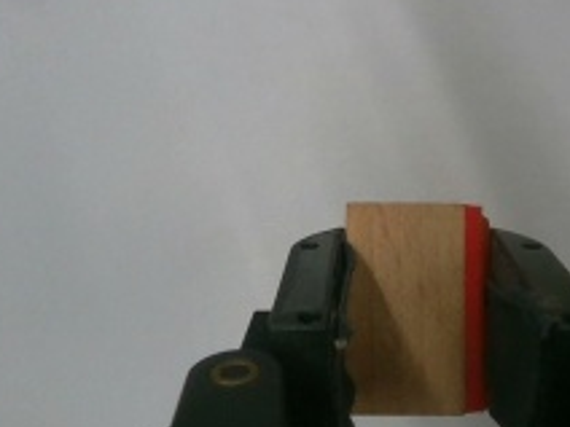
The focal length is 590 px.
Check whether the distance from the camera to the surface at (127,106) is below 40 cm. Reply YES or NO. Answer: YES
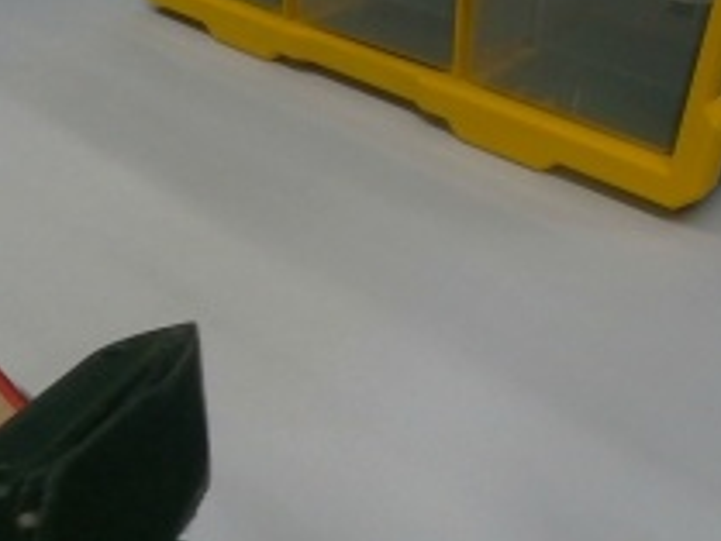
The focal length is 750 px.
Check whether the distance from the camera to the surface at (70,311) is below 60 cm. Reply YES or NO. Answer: YES
